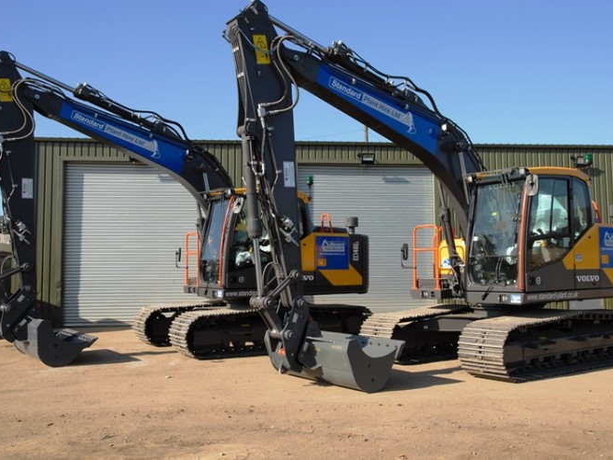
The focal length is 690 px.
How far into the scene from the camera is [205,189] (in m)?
14.8

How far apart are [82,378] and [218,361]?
8.68 feet

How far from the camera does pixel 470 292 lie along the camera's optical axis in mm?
10729

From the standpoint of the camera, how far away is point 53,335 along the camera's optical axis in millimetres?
11719

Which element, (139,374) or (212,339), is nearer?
(139,374)

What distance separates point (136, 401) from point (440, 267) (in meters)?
5.96

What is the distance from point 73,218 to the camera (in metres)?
19.9

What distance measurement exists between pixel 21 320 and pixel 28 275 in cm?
83

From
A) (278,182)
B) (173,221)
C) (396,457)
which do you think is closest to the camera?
(396,457)

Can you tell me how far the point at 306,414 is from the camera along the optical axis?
7.72 metres

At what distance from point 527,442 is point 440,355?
228 inches

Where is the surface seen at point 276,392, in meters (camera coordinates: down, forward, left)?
(2.15, 9.14, 0.40)

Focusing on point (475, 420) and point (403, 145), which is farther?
point (403, 145)

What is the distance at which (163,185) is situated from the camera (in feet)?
66.7

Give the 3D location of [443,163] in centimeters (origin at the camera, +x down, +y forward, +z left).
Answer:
(-112, 1155, -230)

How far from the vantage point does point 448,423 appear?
7.15m

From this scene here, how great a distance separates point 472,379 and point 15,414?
606cm

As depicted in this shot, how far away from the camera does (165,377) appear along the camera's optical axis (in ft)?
34.6

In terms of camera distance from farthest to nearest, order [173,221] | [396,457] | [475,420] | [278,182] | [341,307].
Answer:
[173,221] → [341,307] → [278,182] → [475,420] → [396,457]

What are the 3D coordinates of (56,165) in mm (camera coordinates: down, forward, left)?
(-1855, 19882, 7154)

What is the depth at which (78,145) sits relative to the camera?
65.6ft

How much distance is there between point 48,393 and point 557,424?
21.2 ft

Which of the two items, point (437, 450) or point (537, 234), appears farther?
point (537, 234)
